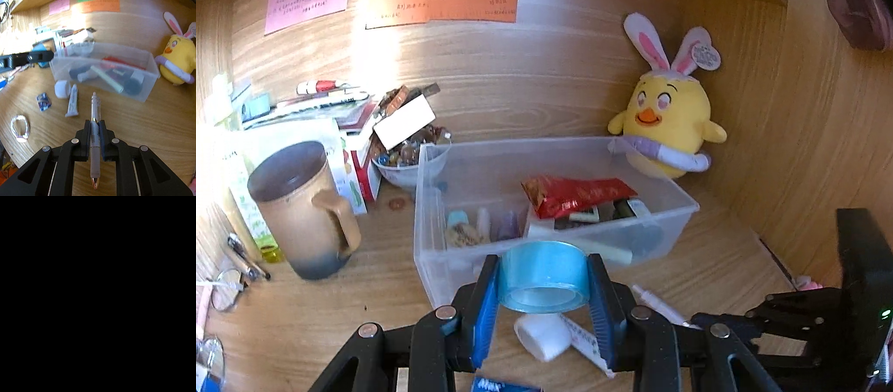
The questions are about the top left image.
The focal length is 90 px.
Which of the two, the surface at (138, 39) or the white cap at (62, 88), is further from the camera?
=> surface at (138, 39)
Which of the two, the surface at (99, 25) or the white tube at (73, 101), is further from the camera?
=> surface at (99, 25)
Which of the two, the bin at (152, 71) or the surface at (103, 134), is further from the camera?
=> bin at (152, 71)
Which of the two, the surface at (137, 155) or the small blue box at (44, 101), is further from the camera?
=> small blue box at (44, 101)
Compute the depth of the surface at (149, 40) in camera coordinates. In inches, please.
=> 11.2
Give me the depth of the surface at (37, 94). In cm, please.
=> 21.0
